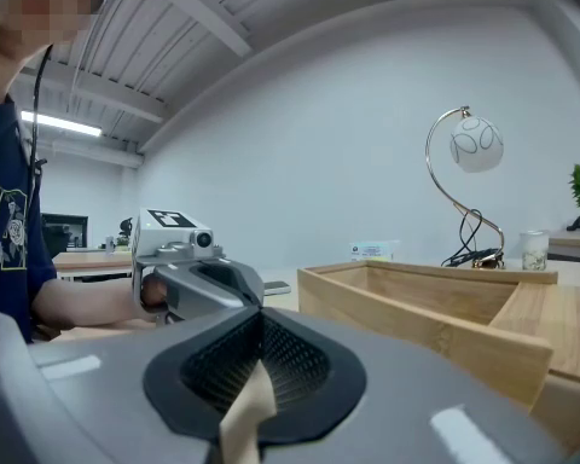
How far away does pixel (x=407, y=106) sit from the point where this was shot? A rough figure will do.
1.0 m
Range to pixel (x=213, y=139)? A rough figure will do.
1.7 m
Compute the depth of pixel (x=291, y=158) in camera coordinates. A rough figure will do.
1.3 m
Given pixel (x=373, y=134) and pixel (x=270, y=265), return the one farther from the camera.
Pixel (x=270, y=265)
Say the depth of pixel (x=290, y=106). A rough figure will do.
1.3 m
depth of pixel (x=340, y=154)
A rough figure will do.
1.2 m
